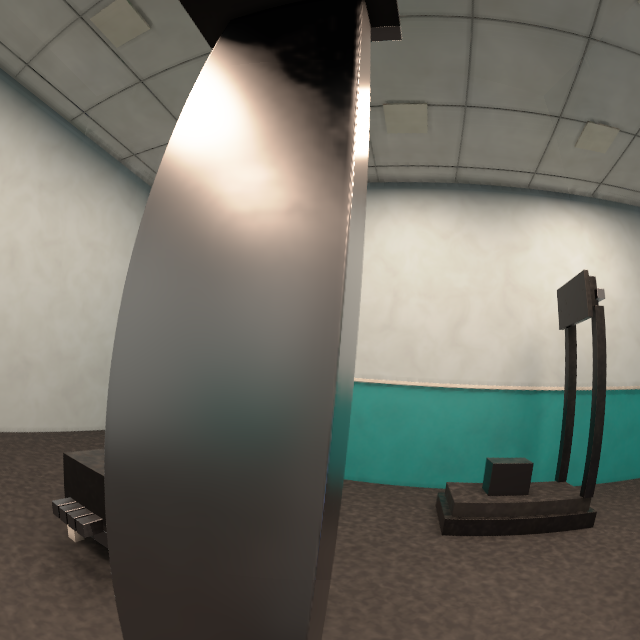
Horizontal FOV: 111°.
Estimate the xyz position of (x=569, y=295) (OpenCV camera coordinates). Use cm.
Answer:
(185.5, -18.2, 197.2)

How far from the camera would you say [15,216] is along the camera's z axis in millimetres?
1981

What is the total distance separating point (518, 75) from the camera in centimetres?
163.4

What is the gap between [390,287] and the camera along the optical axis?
10.321ft

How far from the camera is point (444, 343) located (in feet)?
9.53

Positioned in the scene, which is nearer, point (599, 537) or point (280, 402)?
point (280, 402)

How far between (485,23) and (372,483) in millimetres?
3735

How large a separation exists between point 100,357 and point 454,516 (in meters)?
3.71

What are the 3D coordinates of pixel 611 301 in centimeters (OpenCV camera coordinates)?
(301.5, -19.1, 248.6)

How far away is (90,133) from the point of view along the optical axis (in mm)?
2544

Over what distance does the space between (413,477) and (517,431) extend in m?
1.05

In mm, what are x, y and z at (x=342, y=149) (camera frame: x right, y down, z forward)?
(15, -117, 206)

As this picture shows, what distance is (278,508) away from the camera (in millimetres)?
168

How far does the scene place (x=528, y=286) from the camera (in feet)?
9.12

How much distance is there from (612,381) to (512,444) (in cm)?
127.6

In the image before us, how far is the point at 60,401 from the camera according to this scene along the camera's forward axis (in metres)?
2.59

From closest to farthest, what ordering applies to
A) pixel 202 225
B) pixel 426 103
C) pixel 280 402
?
pixel 280 402, pixel 202 225, pixel 426 103

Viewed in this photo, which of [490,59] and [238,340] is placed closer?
[238,340]

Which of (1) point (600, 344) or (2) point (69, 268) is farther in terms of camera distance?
(2) point (69, 268)

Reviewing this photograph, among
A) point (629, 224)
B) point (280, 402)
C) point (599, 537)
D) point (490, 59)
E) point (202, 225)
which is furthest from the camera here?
point (629, 224)

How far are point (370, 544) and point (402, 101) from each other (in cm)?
310.2

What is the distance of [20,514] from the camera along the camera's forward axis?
3.142 ft

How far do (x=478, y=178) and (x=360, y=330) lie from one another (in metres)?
2.06
